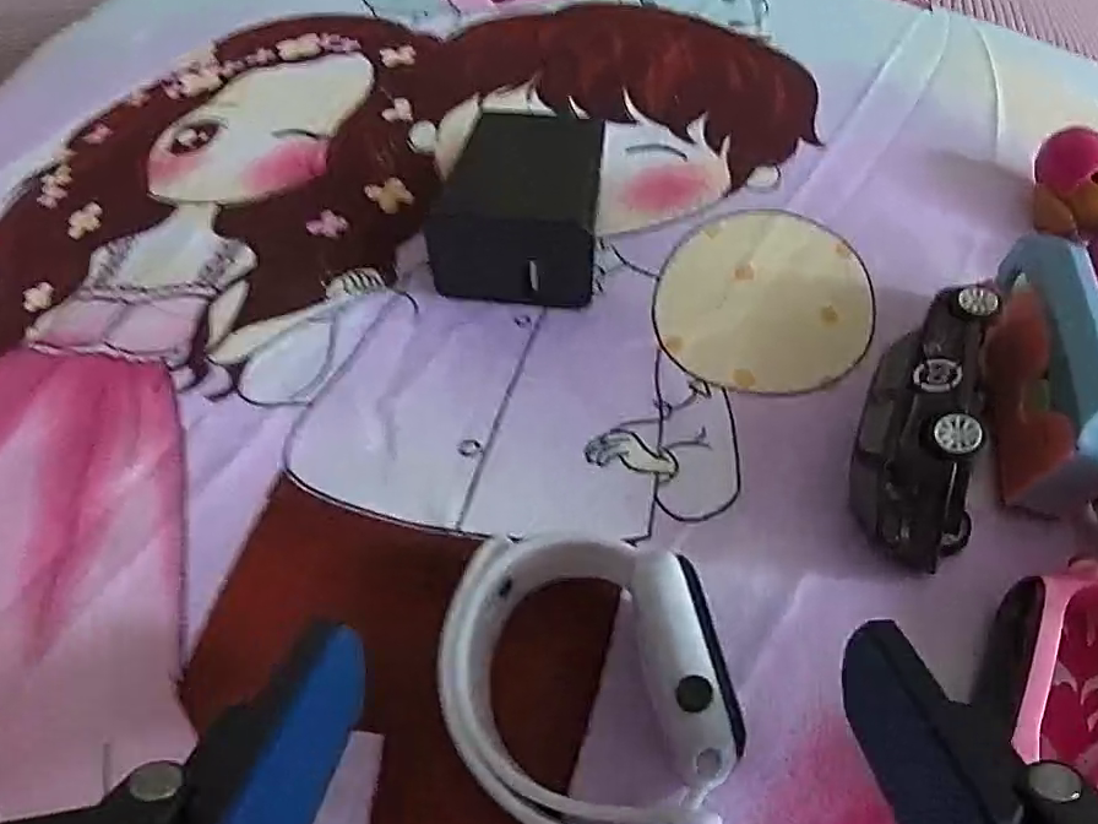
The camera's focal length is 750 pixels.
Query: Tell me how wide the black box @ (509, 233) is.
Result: I'd put it at 0.039 m.
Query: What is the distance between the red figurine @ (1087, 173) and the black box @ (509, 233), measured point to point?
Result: Looks like 0.186 m.
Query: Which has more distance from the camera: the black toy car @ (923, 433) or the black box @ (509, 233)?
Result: I think the black box.
